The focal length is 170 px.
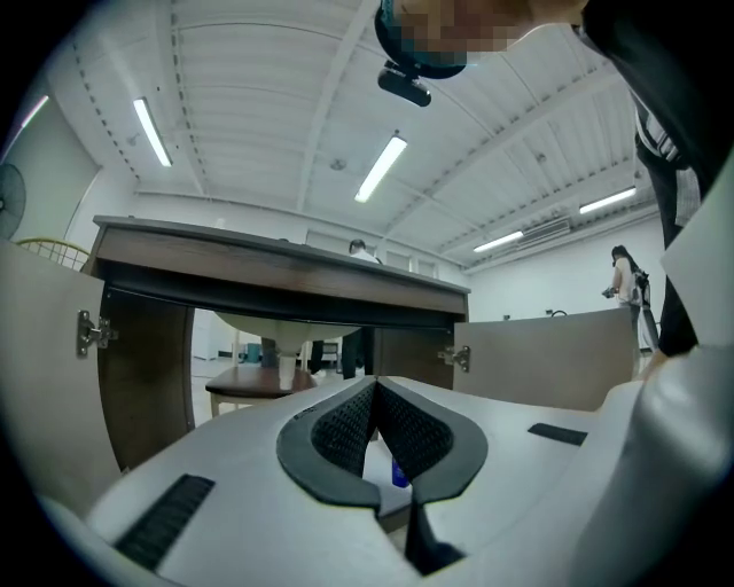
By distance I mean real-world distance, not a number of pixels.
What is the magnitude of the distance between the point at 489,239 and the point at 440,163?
87.53 inches

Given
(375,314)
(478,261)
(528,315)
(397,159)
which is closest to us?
(375,314)

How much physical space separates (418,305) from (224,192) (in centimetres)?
410.2

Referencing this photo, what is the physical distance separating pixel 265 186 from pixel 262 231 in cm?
89.9

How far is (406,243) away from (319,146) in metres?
2.697

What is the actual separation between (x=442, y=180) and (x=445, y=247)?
2.068 metres

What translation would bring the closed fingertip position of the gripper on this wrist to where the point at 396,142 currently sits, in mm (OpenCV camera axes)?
(276, -1717, 1443)

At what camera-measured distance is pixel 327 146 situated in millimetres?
1914

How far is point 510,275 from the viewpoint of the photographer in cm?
367.5

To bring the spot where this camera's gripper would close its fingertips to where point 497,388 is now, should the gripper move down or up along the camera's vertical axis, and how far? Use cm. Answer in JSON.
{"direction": "down", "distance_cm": 15.8}

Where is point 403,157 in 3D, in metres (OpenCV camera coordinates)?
(0.446, -1.860, 2.005)

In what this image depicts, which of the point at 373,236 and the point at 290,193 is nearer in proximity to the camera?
the point at 290,193

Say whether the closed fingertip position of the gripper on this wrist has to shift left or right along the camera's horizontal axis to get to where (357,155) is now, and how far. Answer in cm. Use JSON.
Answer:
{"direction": "left", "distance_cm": 19.4}

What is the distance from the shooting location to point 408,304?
0.307 m

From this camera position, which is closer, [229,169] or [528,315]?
[229,169]

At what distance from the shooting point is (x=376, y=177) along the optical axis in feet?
6.895

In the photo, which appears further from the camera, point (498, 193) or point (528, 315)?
point (528, 315)

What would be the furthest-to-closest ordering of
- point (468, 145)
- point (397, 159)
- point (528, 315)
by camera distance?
point (528, 315)
point (397, 159)
point (468, 145)

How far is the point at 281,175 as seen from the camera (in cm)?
246.3

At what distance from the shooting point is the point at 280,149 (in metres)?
1.937

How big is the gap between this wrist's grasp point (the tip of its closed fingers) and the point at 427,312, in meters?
0.250

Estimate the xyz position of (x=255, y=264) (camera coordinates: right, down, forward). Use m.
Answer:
(-0.154, -0.038, 0.205)

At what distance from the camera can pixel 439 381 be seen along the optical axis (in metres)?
0.443

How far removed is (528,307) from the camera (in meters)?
3.201

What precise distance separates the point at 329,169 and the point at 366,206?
1040 millimetres

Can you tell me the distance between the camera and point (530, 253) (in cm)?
317.9

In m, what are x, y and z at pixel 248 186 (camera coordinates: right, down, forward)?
(-2.390, -2.090, 2.661)
